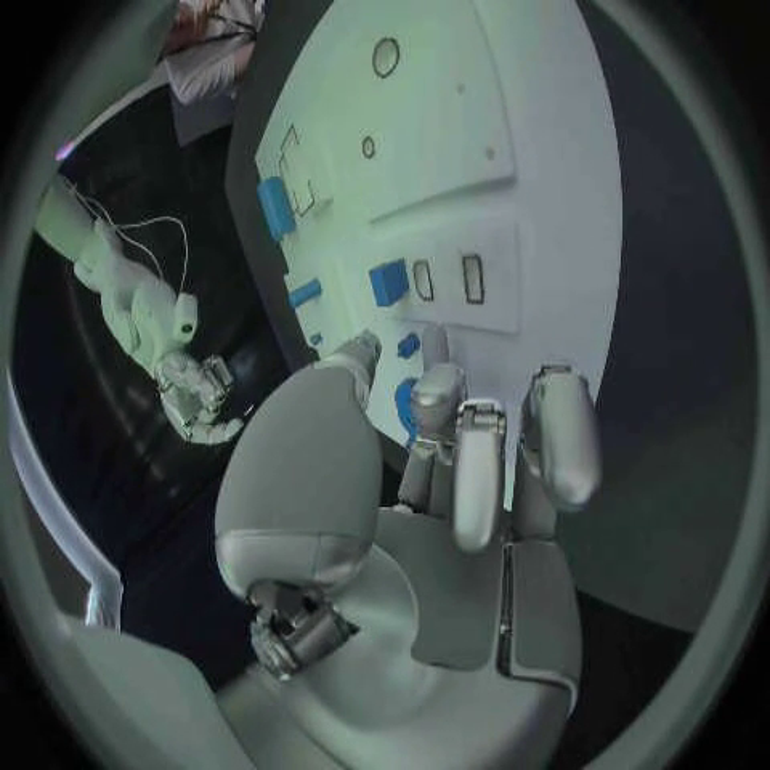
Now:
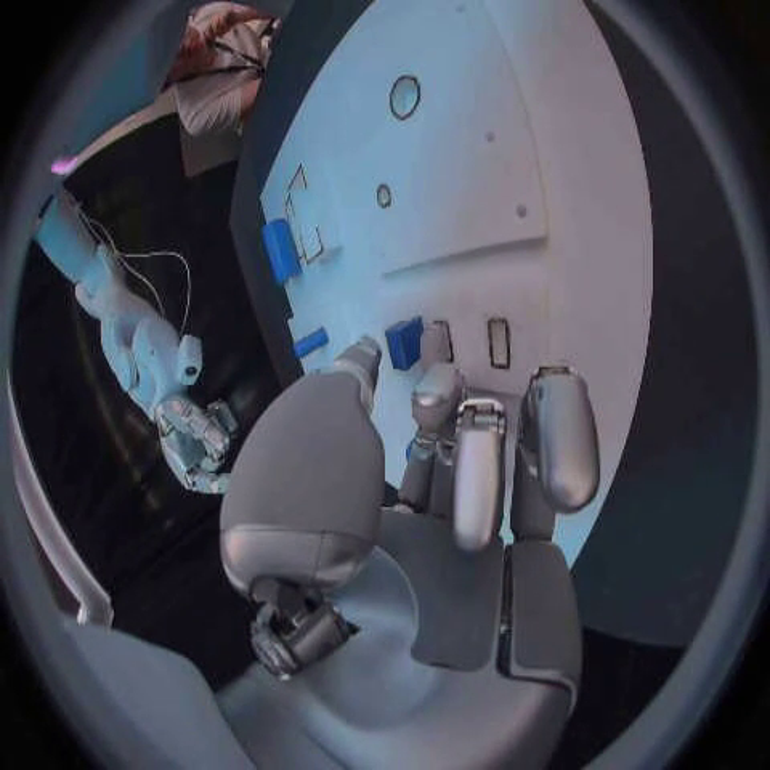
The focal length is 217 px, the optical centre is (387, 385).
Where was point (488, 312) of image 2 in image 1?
[463, 249]
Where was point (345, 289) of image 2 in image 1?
[336, 239]
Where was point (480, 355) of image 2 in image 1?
[457, 292]
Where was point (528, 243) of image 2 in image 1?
[499, 184]
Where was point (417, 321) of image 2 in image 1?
[400, 263]
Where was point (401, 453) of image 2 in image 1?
[388, 399]
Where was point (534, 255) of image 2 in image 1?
[505, 195]
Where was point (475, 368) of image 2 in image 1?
[453, 305]
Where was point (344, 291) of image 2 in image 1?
[335, 240]
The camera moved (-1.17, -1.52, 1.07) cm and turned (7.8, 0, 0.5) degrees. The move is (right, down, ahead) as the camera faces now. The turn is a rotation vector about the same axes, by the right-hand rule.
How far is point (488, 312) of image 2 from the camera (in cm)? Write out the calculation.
In image 1: (463, 249)
Lens distortion: too large to triangulate
Depth by eye ≈ 10.6 cm
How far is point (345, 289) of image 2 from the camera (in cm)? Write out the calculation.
In image 1: (336, 239)
Lens distortion: too large to triangulate
Depth by eye ≈ 19.4 cm
